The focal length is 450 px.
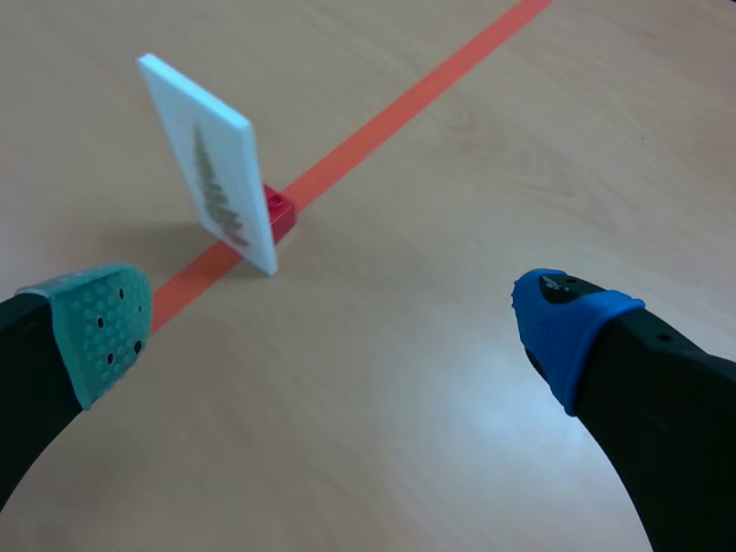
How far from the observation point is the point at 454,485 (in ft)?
0.733

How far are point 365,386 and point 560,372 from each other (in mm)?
158

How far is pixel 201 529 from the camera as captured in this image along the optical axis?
0.211 meters

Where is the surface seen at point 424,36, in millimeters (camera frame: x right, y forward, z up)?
(41, 370, 197)

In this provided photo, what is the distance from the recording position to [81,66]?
344mm

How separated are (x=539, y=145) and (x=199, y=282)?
24.8 centimetres

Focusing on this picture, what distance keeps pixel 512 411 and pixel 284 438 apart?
12.1cm

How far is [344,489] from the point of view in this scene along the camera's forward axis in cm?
22.1

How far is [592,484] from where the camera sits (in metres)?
0.225

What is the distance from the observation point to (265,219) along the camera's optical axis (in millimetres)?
224

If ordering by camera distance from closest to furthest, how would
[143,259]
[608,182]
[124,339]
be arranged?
[124,339] → [143,259] → [608,182]

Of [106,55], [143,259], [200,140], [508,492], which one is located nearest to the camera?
[200,140]

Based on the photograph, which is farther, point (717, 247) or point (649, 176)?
point (649, 176)

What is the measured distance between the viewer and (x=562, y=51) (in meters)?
0.367

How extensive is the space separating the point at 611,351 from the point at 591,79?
13.50 inches

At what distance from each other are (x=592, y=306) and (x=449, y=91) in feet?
0.966

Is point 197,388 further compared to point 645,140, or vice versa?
point 645,140

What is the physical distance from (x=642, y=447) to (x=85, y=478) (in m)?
0.246

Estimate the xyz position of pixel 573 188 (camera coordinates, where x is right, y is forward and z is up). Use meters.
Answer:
(0.135, 0.305, 0.059)

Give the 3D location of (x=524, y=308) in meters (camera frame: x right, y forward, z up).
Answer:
(0.037, 0.110, -0.009)

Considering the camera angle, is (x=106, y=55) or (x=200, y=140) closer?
(x=200, y=140)

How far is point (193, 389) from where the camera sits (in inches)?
9.41

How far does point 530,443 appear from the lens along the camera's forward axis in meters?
0.233
